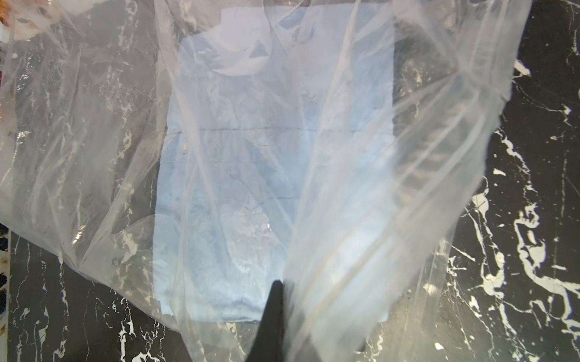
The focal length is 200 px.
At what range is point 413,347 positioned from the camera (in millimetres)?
209

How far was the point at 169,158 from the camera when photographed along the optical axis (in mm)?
258

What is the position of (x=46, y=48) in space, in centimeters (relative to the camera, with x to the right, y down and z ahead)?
(-42.4, -21.5, 35.8)

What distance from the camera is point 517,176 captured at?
210 millimetres

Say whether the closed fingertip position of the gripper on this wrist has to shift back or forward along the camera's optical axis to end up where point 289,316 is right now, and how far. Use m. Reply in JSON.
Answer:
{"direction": "back", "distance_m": 0.021}

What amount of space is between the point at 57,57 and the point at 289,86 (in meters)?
0.428

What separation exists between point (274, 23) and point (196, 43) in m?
0.104

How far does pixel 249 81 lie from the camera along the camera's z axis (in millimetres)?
237

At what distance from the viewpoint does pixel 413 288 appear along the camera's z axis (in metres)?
0.217

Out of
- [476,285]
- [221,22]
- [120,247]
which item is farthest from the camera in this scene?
[120,247]

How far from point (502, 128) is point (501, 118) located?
11 millimetres

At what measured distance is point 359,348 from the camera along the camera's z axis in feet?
0.730

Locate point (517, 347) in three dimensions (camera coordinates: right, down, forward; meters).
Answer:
(0.222, 0.152, 0.194)

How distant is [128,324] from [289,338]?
12.87 inches

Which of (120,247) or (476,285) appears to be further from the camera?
(120,247)

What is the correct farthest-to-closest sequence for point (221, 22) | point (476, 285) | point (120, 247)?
1. point (120, 247)
2. point (221, 22)
3. point (476, 285)

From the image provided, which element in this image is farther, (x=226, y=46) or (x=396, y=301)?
(x=226, y=46)

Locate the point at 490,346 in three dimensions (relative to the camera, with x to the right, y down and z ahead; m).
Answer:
(0.201, 0.155, 0.198)

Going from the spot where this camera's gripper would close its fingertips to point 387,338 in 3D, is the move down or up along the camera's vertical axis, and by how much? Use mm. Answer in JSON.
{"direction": "down", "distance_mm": 110}

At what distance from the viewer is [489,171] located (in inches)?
8.46

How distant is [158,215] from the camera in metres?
0.272

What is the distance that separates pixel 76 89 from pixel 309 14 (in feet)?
1.290

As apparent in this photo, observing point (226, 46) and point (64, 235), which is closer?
point (226, 46)

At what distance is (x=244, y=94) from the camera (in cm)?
23.6

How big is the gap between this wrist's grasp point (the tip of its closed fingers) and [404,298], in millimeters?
190

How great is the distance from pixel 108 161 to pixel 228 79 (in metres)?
0.227

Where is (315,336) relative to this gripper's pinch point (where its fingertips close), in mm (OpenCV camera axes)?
(34, 114, 128)
